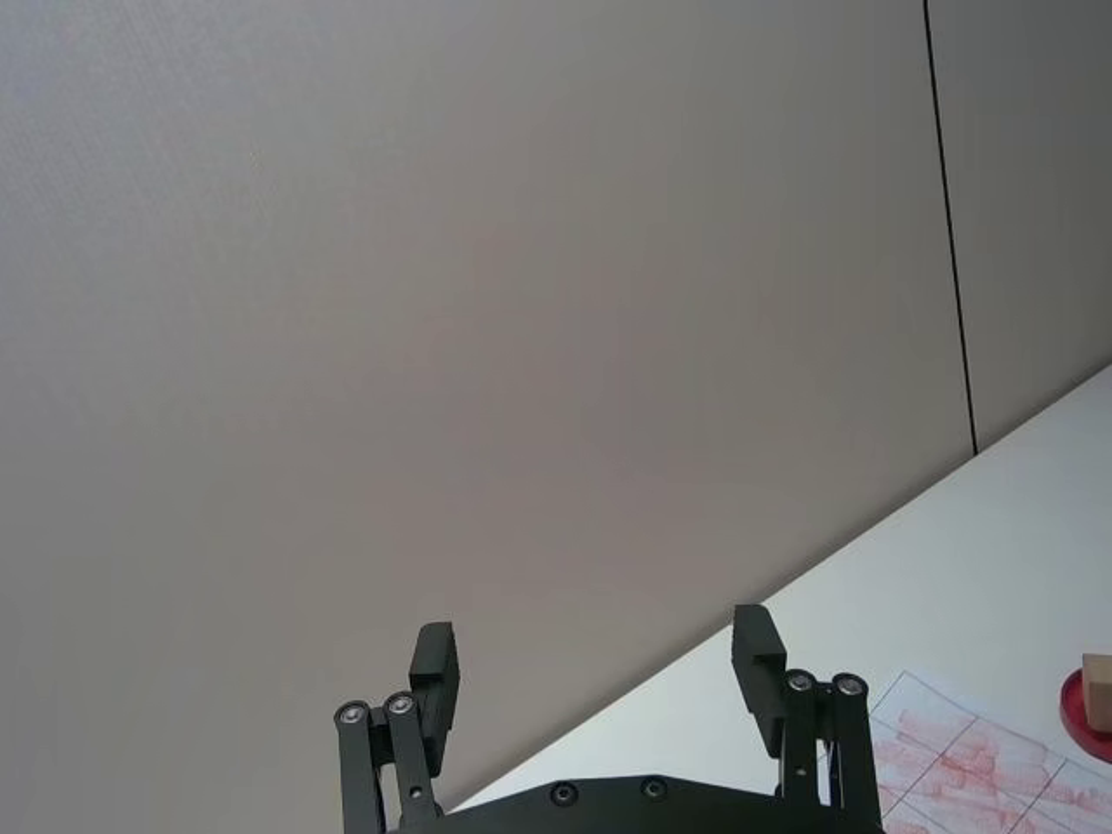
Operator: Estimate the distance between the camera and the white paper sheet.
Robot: 310 mm
